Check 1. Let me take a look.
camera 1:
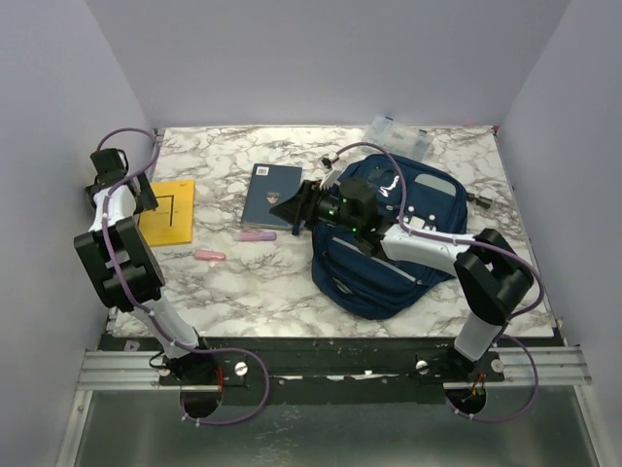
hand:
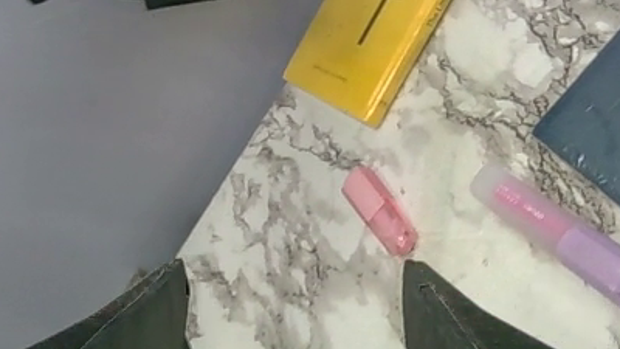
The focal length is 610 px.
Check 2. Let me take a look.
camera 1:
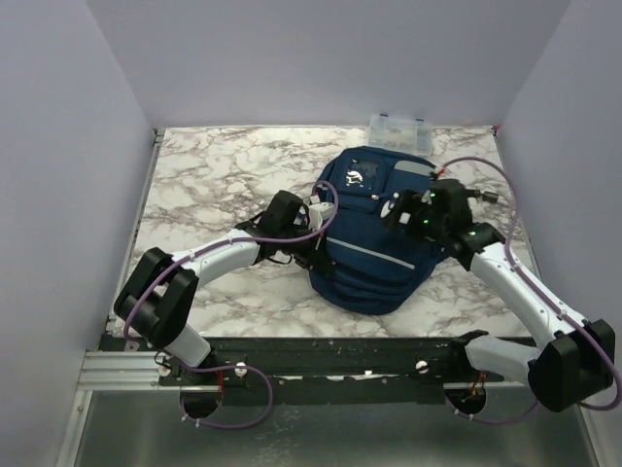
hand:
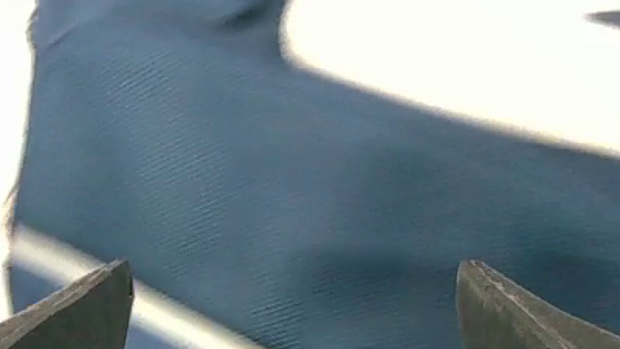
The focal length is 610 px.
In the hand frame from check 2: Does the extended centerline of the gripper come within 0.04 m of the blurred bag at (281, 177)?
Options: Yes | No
Yes
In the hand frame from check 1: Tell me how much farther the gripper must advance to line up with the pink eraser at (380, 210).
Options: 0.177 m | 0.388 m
0.177 m
